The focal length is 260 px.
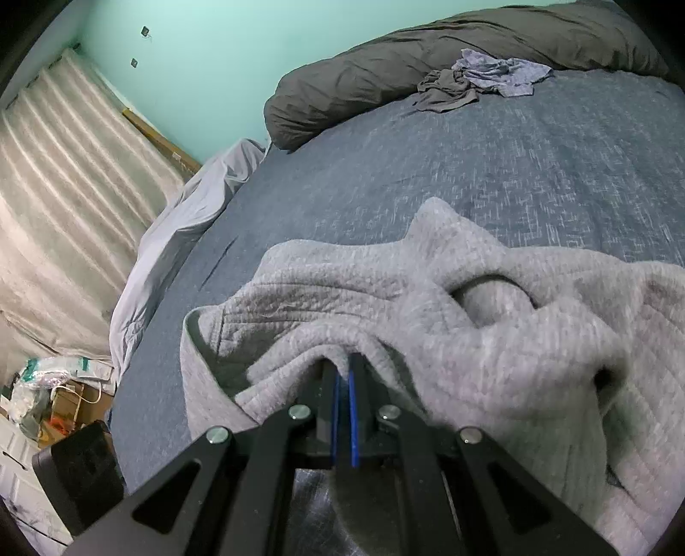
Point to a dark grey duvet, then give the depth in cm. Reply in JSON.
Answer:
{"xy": [385, 72], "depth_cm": 49.7}

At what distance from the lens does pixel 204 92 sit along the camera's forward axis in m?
0.939

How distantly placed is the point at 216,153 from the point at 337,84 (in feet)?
3.222

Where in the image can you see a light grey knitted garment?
(471, 342)

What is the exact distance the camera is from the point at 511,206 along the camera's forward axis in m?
0.212

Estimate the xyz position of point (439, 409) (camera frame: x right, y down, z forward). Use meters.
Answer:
(0.047, 0.056, 0.112)

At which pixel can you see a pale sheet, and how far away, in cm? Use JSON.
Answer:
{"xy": [180, 223], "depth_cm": 80.8}

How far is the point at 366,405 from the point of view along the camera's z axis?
0.271ft

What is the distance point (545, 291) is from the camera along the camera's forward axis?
106 mm

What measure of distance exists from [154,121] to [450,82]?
6.060 feet

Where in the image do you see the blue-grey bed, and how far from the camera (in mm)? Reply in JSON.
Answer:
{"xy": [471, 170], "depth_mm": 272}

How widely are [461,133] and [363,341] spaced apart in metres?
0.383

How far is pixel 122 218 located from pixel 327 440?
66.29 inches

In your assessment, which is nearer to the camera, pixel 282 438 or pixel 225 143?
pixel 282 438

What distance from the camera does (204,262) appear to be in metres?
0.648

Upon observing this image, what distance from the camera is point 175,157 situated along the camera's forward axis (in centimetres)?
131.8

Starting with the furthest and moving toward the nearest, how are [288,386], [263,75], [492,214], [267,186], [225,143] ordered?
1. [225,143]
2. [263,75]
3. [267,186]
4. [492,214]
5. [288,386]

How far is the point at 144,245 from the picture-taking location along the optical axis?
0.984 metres

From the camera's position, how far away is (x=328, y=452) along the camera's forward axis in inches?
2.55

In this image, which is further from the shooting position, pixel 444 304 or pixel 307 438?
pixel 444 304

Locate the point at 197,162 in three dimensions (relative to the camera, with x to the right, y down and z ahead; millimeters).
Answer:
(-984, -891, 1421)
